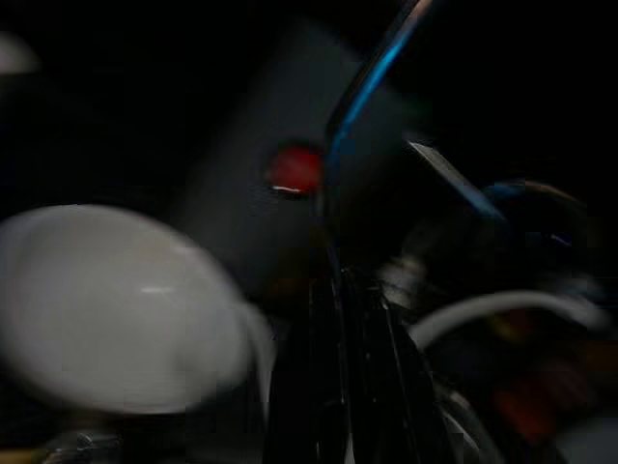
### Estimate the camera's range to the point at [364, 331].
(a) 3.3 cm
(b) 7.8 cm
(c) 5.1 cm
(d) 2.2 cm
b

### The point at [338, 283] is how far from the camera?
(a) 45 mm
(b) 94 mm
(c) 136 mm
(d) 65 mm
b

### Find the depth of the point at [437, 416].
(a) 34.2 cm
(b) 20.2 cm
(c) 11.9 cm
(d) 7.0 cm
d

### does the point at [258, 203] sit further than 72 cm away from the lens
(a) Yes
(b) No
b

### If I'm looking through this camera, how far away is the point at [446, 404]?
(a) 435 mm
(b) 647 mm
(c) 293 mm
b

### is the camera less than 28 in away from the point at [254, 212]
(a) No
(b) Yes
b

